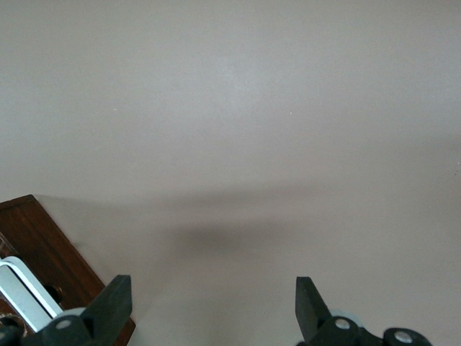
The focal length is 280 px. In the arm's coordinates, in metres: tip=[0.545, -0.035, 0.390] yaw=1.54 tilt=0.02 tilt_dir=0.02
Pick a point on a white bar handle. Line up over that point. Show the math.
White bar handle: at (22, 293)
Going straight down, the gripper lands at: (225, 166)
Error right in the picture ~ -0.298 m
Error up in the picture ~ -0.160 m
Picture right, in the arm's axes = (cos(yaw), sin(yaw)) = (cos(1.54), sin(1.54)) = (0.031, 1.000)
Picture up, in the arm's axes = (-sin(yaw), cos(yaw)) = (-1.000, 0.031)
Move = error right * picture right + error up * picture up = -0.298 * (0.031, 1.000) + (-0.160) * (-1.000, 0.031) = (0.151, -0.303) m
Target = tip + move = (0.545, -0.035) + (0.151, -0.303) = (0.696, -0.338) m
Distance to move = sqrt(0.151**2 + (-0.303)**2) = 0.339 m
Lined up already (within 0.02 m)? 0.339 >= 0.02, so no
